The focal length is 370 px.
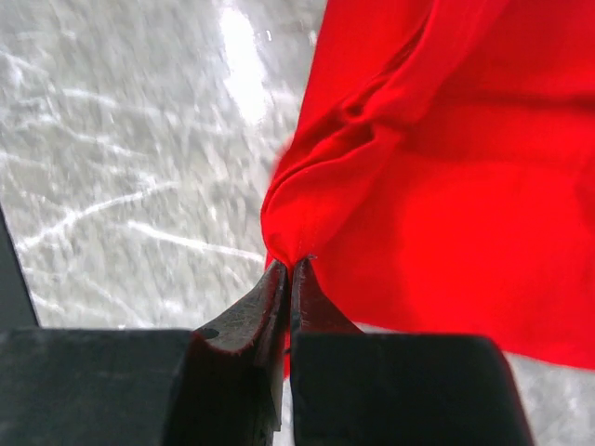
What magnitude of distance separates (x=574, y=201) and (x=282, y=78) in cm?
17.7

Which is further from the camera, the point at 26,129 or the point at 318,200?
the point at 26,129

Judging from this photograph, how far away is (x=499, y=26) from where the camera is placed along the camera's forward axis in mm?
183

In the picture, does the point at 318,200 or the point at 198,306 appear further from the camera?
the point at 198,306

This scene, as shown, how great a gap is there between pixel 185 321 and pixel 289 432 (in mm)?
210

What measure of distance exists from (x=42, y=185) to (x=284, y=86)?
0.19 m

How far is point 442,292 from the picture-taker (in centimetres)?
21.5

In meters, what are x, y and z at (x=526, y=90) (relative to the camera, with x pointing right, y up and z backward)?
(0.116, 0.068, -0.189)

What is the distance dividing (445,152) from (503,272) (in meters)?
0.08

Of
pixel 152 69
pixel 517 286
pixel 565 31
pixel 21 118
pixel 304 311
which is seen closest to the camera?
pixel 304 311

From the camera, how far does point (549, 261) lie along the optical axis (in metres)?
0.20

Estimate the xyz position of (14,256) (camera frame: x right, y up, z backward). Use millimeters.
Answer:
(-227, -28, -282)

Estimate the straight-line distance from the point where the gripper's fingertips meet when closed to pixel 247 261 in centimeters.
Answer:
10.3

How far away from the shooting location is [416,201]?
210mm

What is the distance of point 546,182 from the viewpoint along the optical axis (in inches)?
7.71

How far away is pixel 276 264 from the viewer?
0.446 feet

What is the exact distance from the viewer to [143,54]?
0.757 feet

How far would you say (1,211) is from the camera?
10.86 inches

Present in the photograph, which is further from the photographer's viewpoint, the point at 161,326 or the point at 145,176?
the point at 161,326

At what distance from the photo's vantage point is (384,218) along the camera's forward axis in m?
0.21

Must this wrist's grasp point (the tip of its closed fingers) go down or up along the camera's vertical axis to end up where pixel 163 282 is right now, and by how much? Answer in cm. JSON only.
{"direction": "down", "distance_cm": 2.6}

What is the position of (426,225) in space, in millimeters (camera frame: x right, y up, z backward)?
(70, -2, -211)

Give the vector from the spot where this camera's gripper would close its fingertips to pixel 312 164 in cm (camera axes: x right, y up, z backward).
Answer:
(0.9, 4.8, -4.3)

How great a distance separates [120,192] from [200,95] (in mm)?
90

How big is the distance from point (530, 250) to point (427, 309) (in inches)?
2.62

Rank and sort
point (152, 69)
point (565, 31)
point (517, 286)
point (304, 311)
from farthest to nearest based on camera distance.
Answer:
point (152, 69) > point (517, 286) > point (565, 31) > point (304, 311)

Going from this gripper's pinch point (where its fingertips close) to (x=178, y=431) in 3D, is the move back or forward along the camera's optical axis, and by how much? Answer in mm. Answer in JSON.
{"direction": "back", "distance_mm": 117}
